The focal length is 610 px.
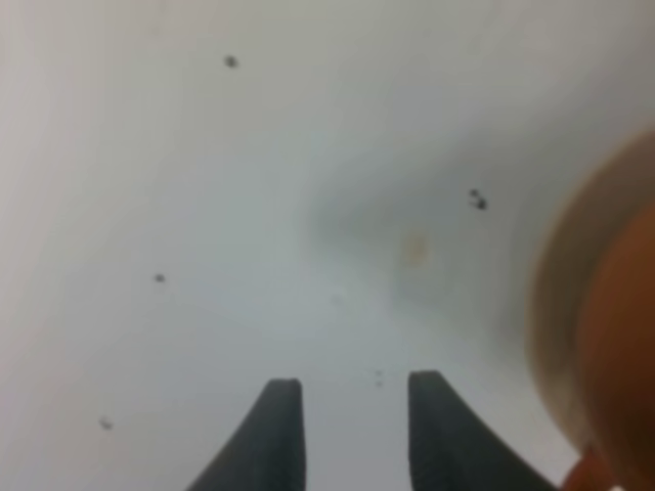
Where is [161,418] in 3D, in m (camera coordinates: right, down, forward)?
(-0.049, 0.051, 0.187)

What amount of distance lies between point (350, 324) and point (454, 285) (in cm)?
3.0

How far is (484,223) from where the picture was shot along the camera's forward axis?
151 millimetres

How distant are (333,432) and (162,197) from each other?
8.1 cm

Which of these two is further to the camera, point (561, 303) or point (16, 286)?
point (16, 286)

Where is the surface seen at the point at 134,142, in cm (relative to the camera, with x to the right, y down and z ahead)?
(-5.3, -2.9, 17.1)

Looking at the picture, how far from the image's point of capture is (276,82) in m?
0.157

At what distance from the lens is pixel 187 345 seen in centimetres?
18.0

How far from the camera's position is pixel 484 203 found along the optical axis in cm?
15.0

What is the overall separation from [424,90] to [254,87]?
43 millimetres

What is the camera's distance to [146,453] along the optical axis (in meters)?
0.191

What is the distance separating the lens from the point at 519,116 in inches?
5.67

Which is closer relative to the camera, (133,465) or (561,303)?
(561,303)

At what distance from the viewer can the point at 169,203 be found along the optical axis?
172mm

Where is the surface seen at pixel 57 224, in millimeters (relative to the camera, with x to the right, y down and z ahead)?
(-78, -7, 182)

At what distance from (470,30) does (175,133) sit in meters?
0.080

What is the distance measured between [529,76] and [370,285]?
2.49 inches

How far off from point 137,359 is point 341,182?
3.26 inches

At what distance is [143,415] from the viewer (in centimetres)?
18.8

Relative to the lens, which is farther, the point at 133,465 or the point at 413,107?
the point at 133,465

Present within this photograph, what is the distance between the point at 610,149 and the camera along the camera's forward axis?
0.141m
